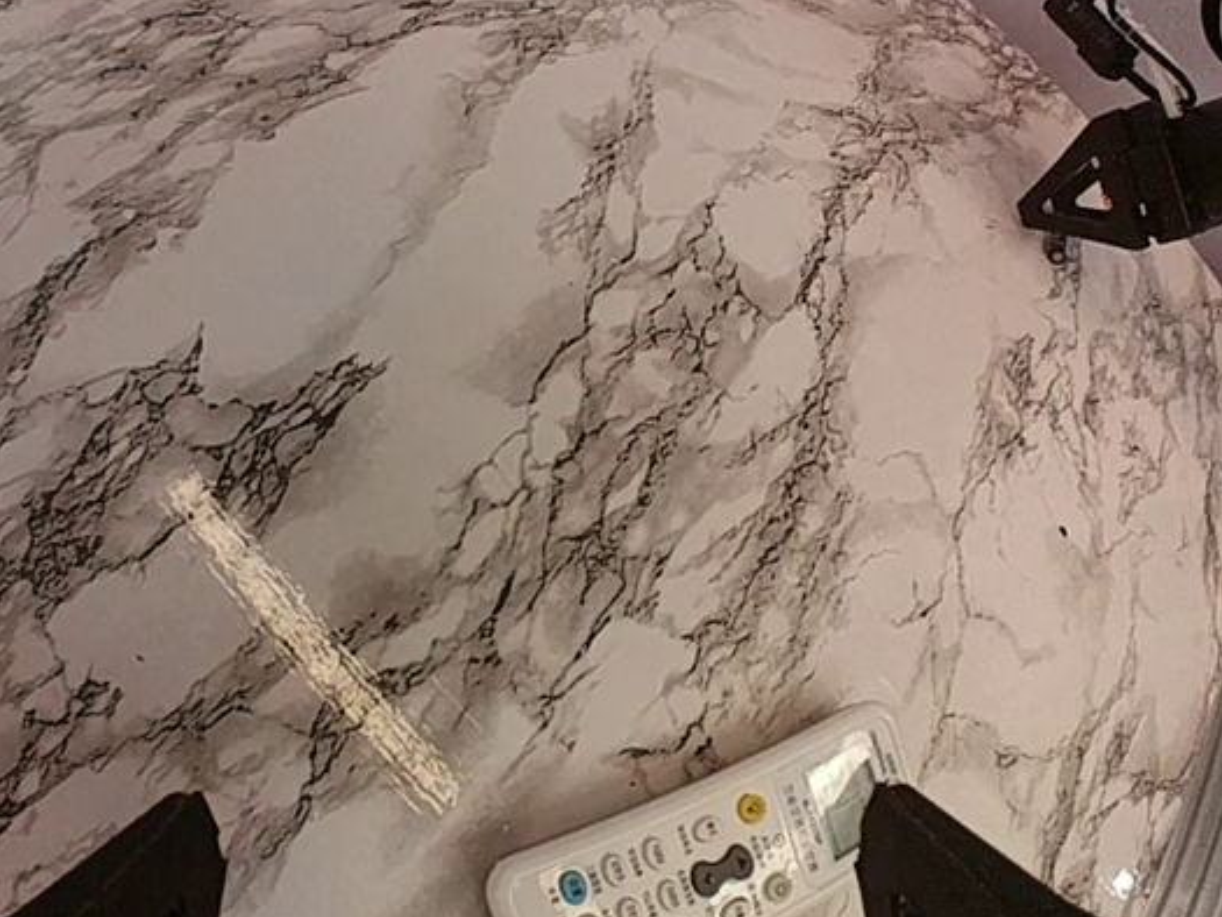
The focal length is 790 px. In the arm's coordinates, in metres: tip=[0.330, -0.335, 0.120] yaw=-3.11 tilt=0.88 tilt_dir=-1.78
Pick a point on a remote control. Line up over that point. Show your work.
Remote control: at (652, 892)
Spot straight below the gripper: (426, 809)
Offset right in the picture ≈ 0.053 m
Offset up in the picture ≈ -0.022 m
Picture right, in the arm's axes = (cos(yaw), sin(yaw)) = (cos(-3.11), sin(-3.11)) = (-1.000, -0.032)
Picture up, in the arm's axes = (-sin(yaw), cos(yaw)) = (0.032, -1.000)
Move = offset right * picture right + offset up * picture up = 0.053 * (-1.000, -0.032) + (-0.022) * (0.032, -1.000) = (-0.054, 0.020) m
Goal = tip + move = (0.330, -0.335) + (-0.054, 0.020) = (0.276, -0.315) m
Distance to move = sqrt((-0.054)^2 + 0.020^2) = 0.058 m
Lined up before moving (within 0.02 m)? 0.058 >= 0.02, so no
